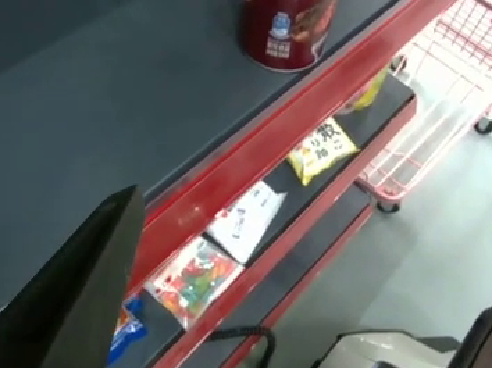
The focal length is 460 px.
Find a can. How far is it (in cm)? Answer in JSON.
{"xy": [291, 0], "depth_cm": 29.8}
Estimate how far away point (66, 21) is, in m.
0.335
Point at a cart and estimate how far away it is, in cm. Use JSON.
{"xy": [476, 49], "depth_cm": 83.7}
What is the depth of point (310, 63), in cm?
34.5
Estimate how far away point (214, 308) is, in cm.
68.2
